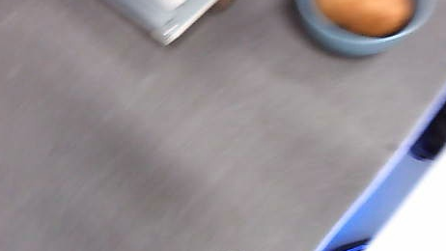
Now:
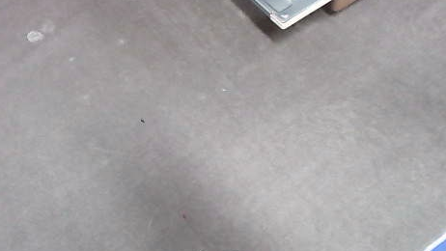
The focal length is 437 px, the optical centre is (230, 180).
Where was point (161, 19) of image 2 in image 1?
[49, 42]
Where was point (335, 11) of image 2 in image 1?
[220, 9]
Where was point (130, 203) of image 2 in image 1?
[54, 239]
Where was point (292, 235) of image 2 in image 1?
[212, 239]
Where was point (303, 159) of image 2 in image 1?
[211, 165]
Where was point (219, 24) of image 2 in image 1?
[109, 39]
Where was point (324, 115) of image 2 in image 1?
[224, 118]
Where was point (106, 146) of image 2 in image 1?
[19, 186]
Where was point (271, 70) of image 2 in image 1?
[168, 81]
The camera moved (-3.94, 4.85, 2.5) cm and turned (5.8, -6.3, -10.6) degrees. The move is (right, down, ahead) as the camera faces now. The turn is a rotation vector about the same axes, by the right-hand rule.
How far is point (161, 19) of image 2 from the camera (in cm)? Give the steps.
In image 1: (49, 42)
Lens distortion: small
Without the rotation = (49, 42) rotated by (-5.8, 6.3, 10.6) degrees = (129, 69)
Disparity in y = 69 - 19 = 50 px
Pixels from centre = 69 - 180 = -111 px
Depth = (focal length * move down - pixels from centre * move ahead) / disparity = (437 * 4.85 - (-111) * 2.5) / 50 = (2119.45 - (-277.5)) / 50 = 2396.95 / 50 = 47.9 cm
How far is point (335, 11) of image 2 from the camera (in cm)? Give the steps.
In image 1: (220, 9)
Lens distortion: small
Without the rotation = (220, 9) rotated by (-5.8, 6.3, 10.6) degrees = (294, 62)
Disparity in y = 62 - 11 = 51 px
Pixels from centre = 62 - 180 = -118 px
Depth = (focal length * move down - pixels from centre * move ahead) / disparity = (437 * 4.85 - (-118) * 2.5) / 51 = (2119.45 - (-295)) / 51 = 2414.45 / 51 = 47.3 cm
